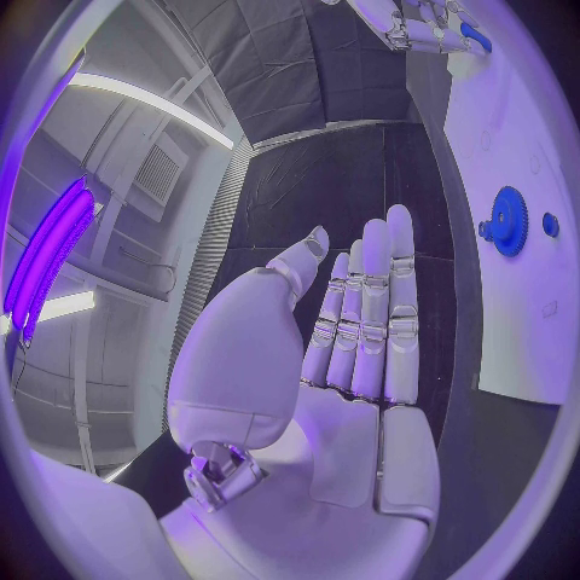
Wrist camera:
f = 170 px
1. Is the point at (x=155, y=225) nearer to the camera than the point at (x=289, y=133), or the other way round?
(a) the point at (x=289, y=133)
(b) the point at (x=155, y=225)
(a) the point at (x=289, y=133)
2. The point at (x=162, y=247) is further than the point at (x=410, y=149) by how much?
(a) 0.5 m
(b) 0.9 m
(c) 0.3 m
(b) 0.9 m
3. Which sits in front relative to the camera, the point at (x=212, y=193) or the point at (x=241, y=215)?
(a) the point at (x=241, y=215)
(b) the point at (x=212, y=193)
(a) the point at (x=241, y=215)
4. What depth would a depth sensor at the camera report for the point at (x=185, y=280)?
(a) 1.4 m
(b) 3.1 m
(c) 2.1 m
(a) 1.4 m
